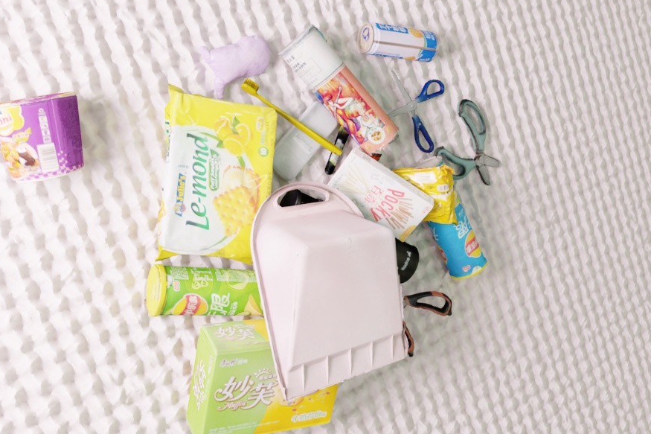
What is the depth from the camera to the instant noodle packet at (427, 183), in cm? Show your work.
Edges: (393, 171), (453, 171)
True size across the line of sight ≈ 9.9 cm
Size in the image = 453 − 393 = 60 px
Focal length ≈ 680 px
Distance from the camera = focal length × true size ÷ size in the image = 680 × 9.9 ÷ 60 = 112.2 cm
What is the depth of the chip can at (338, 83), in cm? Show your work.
Edges: (296, 38), (384, 148)
True size across the line of sight ≈ 22.2 cm
Size in the image = √((384 − 296)² + (148 − 38)²) = 141 px
Distance from the camera = focal length × true size ÷ size in the image = 680 × 22.2 ÷ 141 = 107.1 cm
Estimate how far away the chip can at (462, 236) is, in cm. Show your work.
Edges: (423, 160), (472, 276)
True size across the line of sight ≈ 22.1 cm
Size in the image = √((472 − 423)² + (276 − 160)²) = 126 px
Distance from the camera = focal length × true size ÷ size in the image = 680 × 22.1 ÷ 126 = 119.3 cm
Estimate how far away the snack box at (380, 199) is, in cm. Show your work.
Edges: (338, 166), (420, 222)
True size across the line of sight ≈ 15.9 cm
Size in the image = √((420 − 338)² + (222 − 166)²) = 99 px
Distance from the camera = focal length × true size ÷ size in the image = 680 × 15.9 ÷ 99 = 109.2 cm
